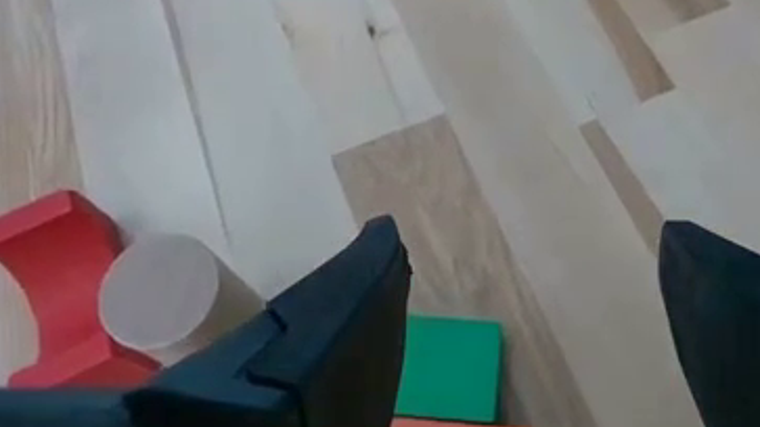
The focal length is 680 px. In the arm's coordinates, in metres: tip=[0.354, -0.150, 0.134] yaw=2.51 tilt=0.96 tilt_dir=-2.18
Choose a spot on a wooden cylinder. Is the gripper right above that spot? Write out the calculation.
Wooden cylinder: pixel (170, 302)
Going straight down, the gripper lands at: (519, 424)
Gap right in the picture ≈ -0.086 m
Gap up in the picture ≈ 0.016 m
Picture right, in the arm's axes = (cos(yaw), sin(yaw)) = (cos(2.51), sin(2.51)) = (-0.807, 0.590)
Picture up, in the arm's axes = (-sin(yaw), cos(yaw)) = (-0.590, -0.807)
Move = gap right × picture right + gap up × picture up = -0.086 × (-0.807, 0.590) + 0.016 × (-0.590, -0.807) = (0.060, -0.064) m
Goal = tip + move = (0.354, -0.150) + (0.060, -0.064) = (0.414, -0.214) m
Length of the move = √(0.060² + (-0.064)²) = 0.088 m
Lined up (within 0.02 m)? 0.088 ≥ 0.02, so no
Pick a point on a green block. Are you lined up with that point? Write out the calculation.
Green block: pixel (449, 369)
Going straight down, the gripper lands at: (519, 424)
Gap right in the picture ≈ -0.020 m
Gap up in the picture ≈ 0.012 m
Picture right, in the arm's axes = (cos(yaw), sin(yaw)) = (cos(2.51), sin(2.51)) = (-0.807, 0.590)
Picture up, in the arm's axes = (-sin(yaw), cos(yaw)) = (-0.590, -0.807)
Move = gap right × picture right + gap up × picture up = -0.020 × (-0.807, 0.590) + 0.012 × (-0.590, -0.807) = (0.009, -0.021) m
Goal = tip + move = (0.354, -0.150) + (0.009, -0.021) = (0.363, -0.171) m
Length of the move = √(0.009² + (-0.021)²) = 0.023 m
Lined up (within 0.02 m)? 0.023 ≥ 0.02, so no
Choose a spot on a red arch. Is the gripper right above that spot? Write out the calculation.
Red arch: pixel (45, 258)
Going straight down, the gripper lands at: (519, 424)
Gap right in the picture ≈ -0.150 m
Gap up in the picture ≈ 0.045 m
Picture right, in the arm's axes = (cos(yaw), sin(yaw)) = (cos(2.51), sin(2.51)) = (-0.807, 0.590)
Picture up, in the arm's axes = (-sin(yaw), cos(yaw)) = (-0.590, -0.807)
Move = gap right × picture right + gap up × picture up = -0.150 × (-0.807, 0.590) + 0.045 × (-0.590, -0.807) = (0.095, -0.125) m
Goal = tip + move = (0.354, -0.150) + (0.095, -0.125) = (0.449, -0.275) m
Length of the move = √(0.095² + (-0.125)²) = 0.157 m
Lined up (within 0.02 m)? 0.157 ≥ 0.02, so no
